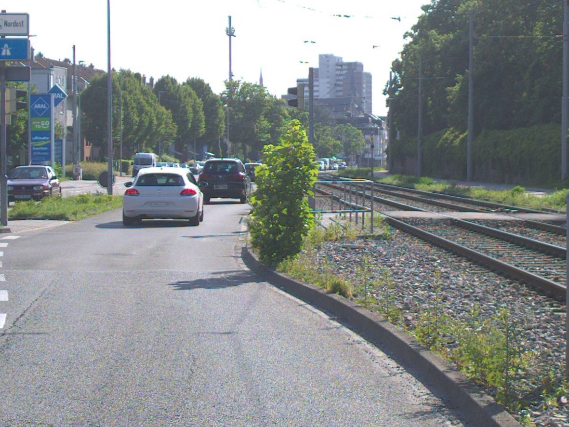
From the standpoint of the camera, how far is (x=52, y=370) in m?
12.2

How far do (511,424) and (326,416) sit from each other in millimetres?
1396

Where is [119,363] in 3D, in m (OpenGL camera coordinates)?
(-1.26, -1.14, -12.62)

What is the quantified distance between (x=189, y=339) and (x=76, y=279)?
7.22 meters

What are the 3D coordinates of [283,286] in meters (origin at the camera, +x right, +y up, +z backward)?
(-0.01, -0.89, -20.25)

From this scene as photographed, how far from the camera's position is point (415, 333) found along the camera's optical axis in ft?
46.1

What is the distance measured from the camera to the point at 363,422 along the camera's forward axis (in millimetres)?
9834

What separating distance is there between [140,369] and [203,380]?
70 centimetres

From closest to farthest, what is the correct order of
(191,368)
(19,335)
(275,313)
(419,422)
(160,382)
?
(419,422) < (160,382) < (191,368) < (19,335) < (275,313)

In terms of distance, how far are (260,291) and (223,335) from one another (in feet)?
15.7

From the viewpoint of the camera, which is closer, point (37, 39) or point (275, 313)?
point (275, 313)

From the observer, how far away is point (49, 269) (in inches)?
915

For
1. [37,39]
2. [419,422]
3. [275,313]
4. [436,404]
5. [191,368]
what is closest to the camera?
[419,422]

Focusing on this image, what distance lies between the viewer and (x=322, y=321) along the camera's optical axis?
15.8m

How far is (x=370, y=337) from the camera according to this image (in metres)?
14.4

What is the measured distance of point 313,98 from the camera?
3681cm

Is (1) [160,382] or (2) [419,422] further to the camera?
(1) [160,382]

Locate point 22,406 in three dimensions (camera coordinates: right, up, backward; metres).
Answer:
(-1.66, -1.21, -10.45)

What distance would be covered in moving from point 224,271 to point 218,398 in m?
12.7

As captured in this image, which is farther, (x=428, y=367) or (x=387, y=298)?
(x=387, y=298)

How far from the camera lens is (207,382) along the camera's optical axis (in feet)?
37.8

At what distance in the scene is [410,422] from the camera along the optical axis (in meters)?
9.85

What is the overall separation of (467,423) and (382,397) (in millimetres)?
1084
